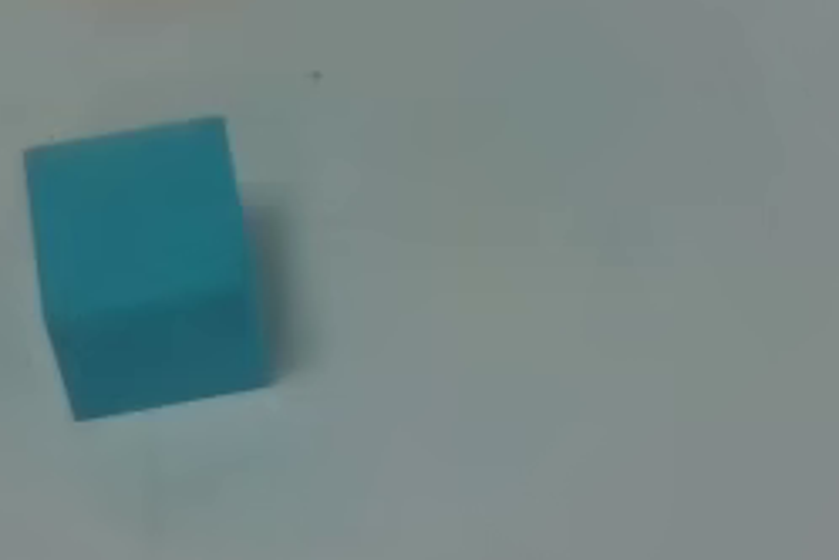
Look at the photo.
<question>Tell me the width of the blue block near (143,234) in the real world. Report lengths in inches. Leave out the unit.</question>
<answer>1.5</answer>
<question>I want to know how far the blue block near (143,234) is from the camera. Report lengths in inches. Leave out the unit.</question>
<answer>14.9</answer>
